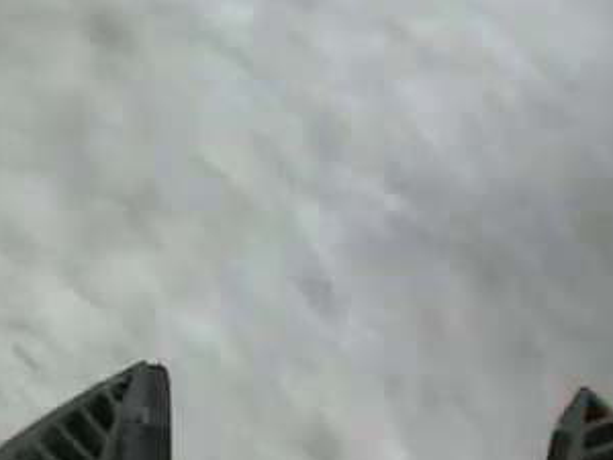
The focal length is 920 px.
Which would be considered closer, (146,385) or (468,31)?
(146,385)

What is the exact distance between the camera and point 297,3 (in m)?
0.219

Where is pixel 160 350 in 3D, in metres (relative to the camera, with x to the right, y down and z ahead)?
(-0.036, 0.030, 0.224)

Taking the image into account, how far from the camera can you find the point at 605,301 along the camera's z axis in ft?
0.795

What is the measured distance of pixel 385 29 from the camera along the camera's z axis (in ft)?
0.733

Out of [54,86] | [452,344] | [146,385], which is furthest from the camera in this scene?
[452,344]

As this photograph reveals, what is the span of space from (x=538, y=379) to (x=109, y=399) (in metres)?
0.150

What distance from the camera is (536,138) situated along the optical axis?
0.766 feet

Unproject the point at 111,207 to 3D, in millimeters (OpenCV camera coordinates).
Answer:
(-47, -5, 217)

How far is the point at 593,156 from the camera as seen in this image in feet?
0.777

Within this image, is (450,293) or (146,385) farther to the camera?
(450,293)

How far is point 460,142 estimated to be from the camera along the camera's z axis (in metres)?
0.230

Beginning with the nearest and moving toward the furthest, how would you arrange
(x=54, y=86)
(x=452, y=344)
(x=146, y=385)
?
(x=146, y=385) < (x=54, y=86) < (x=452, y=344)

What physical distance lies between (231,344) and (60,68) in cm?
7.8

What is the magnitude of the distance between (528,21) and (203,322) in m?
0.108

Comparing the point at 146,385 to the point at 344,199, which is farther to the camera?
the point at 344,199

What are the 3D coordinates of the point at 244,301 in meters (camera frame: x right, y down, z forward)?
(-0.015, 0.018, 0.226)

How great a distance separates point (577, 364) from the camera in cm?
24.3

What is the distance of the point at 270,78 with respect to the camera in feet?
0.722

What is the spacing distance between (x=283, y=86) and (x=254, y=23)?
1.6 cm

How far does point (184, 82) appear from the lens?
0.711 feet

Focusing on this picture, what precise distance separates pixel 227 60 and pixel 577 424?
0.130 meters
